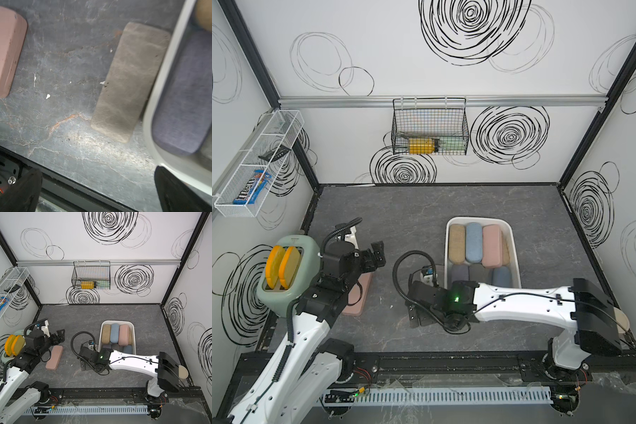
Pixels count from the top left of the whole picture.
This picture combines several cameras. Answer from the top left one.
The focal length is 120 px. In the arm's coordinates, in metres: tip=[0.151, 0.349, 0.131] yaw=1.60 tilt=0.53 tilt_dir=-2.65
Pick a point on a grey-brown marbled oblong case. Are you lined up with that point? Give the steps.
Grey-brown marbled oblong case: at (130, 80)
Going straight down, the gripper lands at: (113, 141)
Gap right in the image ≈ 0.025 m
Gap up in the image ≈ 0.085 m
Image right, in the arm's axes = (cos(yaw), sin(yaw)) = (cos(1.60), sin(1.60)) = (-0.029, 1.000)
Image up, in the arm's axes = (-sin(yaw), cos(yaw)) = (-1.000, -0.029)
Move = gap right × image right + gap up × image up = 0.025 × (-0.029, 1.000) + 0.085 × (-1.000, -0.029) = (-0.086, 0.023) m
Goal = tip + move = (0.151, 0.349) + (-0.086, 0.023) = (0.065, 0.372) m
Distance to move = √((-0.086)² + 0.023²) = 0.089 m
Lined up (within 0.02 m)? 0.089 ≥ 0.02, so no
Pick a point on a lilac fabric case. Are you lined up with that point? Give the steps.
Lilac fabric case: at (194, 95)
Going straight down, the gripper lands at: (113, 141)
Gap right in the image ≈ 0.101 m
Gap up in the image ≈ 0.064 m
Image right, in the arm's axes = (cos(yaw), sin(yaw)) = (cos(1.60), sin(1.60)) = (-0.029, 1.000)
Image up, in the arm's axes = (-sin(yaw), cos(yaw)) = (-1.000, -0.029)
Move = gap right × image right + gap up × image up = 0.101 × (-0.029, 1.000) + 0.064 × (-1.000, -0.029) = (-0.067, 0.099) m
Goal = tip + move = (0.151, 0.349) + (-0.067, 0.099) = (0.084, 0.448) m
Distance to move = √((-0.067)² + 0.099²) = 0.120 m
Lined up (within 0.02 m)? 0.120 ≥ 0.02, so no
